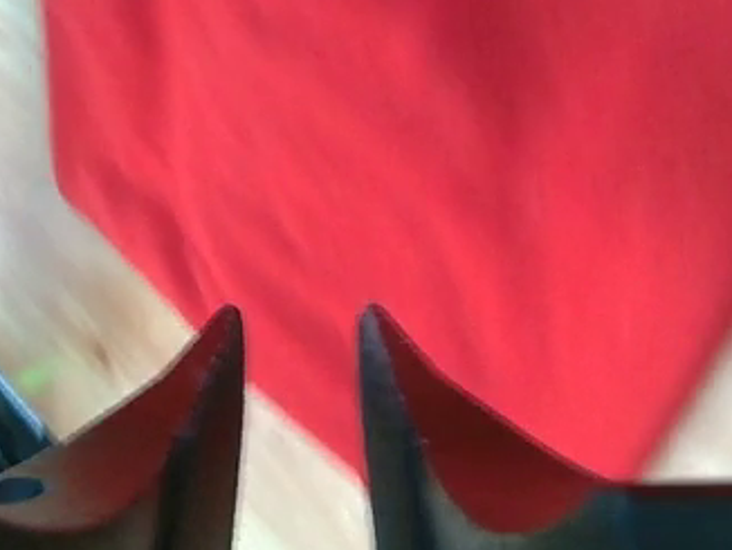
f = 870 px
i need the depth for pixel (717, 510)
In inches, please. 1.4
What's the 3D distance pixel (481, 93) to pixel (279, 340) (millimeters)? 110
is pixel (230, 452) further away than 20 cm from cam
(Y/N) N
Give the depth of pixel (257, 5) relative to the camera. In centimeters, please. 23.5
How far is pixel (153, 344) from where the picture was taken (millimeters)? 379
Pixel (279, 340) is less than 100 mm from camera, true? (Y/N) N
